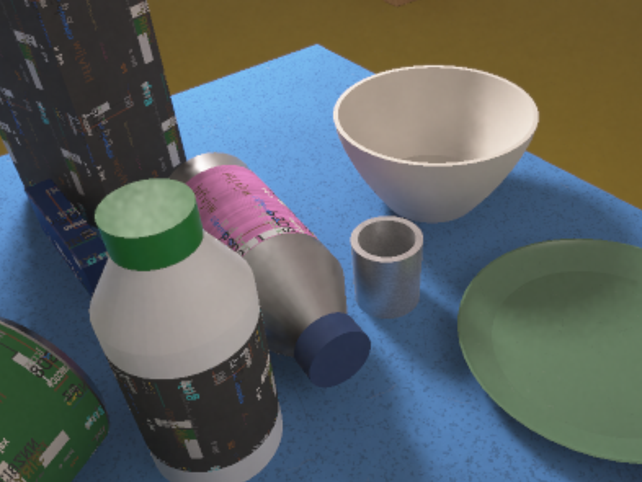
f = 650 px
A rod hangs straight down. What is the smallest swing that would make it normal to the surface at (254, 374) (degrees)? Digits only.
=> 90
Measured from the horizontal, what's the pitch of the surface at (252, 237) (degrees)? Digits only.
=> 13
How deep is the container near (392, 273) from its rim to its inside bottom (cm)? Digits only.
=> 3.4
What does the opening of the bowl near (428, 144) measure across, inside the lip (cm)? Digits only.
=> 10.8
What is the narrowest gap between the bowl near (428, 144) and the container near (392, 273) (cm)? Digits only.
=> 2.3
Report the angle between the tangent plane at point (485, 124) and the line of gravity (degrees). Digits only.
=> 26
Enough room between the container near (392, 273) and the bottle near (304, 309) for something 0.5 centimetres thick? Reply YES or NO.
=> YES.
